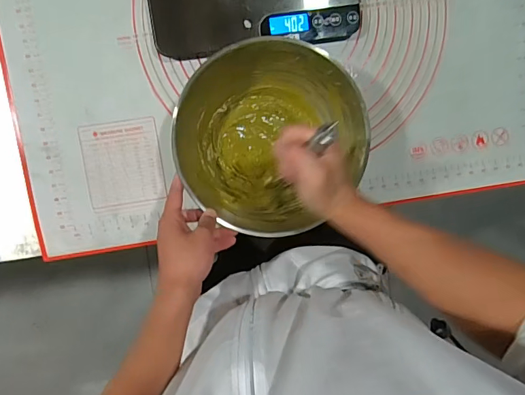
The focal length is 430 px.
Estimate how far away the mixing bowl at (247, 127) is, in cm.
57.8
